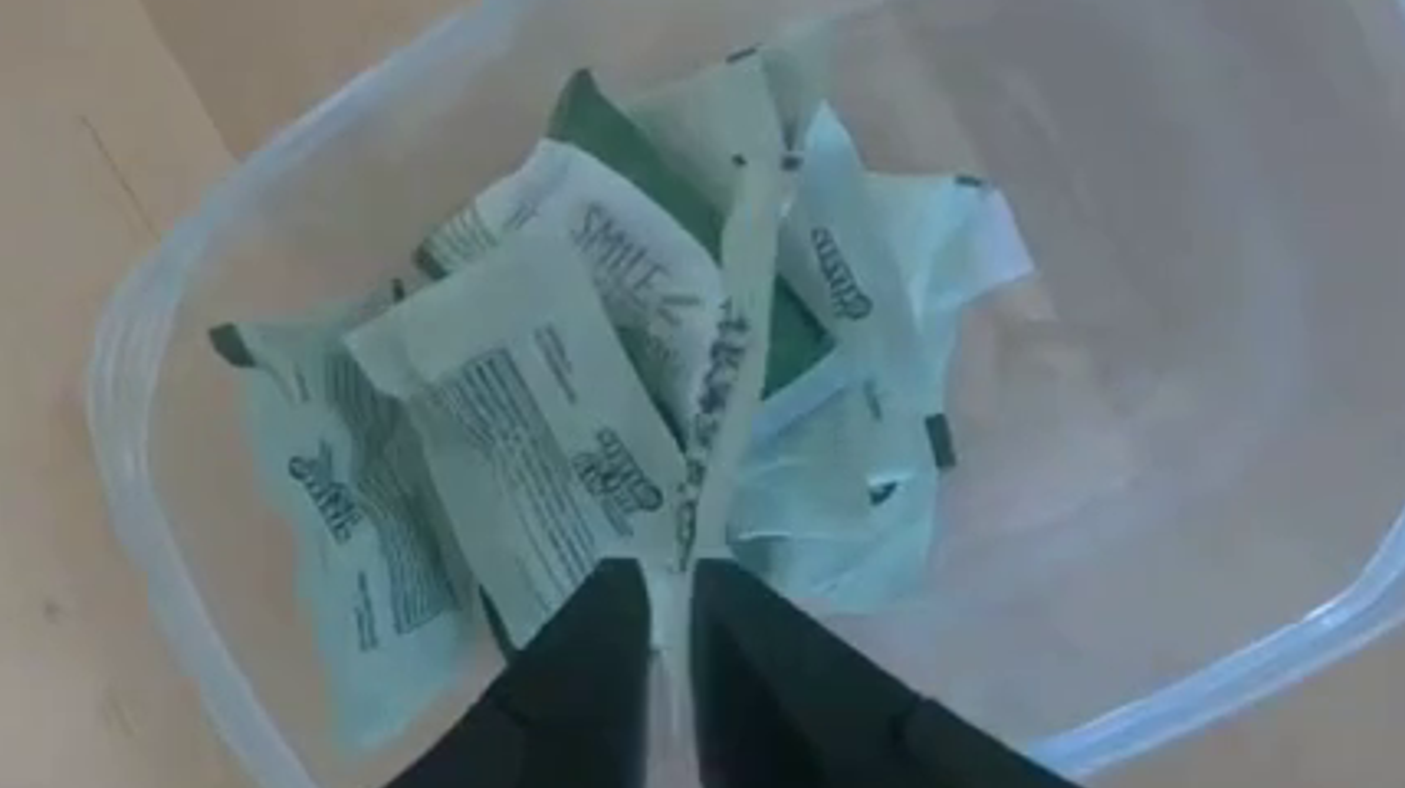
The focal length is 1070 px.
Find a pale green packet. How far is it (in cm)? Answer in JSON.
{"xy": [389, 592], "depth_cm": 14.7}
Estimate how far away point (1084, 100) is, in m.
0.14
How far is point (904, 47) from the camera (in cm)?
14.4
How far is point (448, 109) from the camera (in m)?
0.16
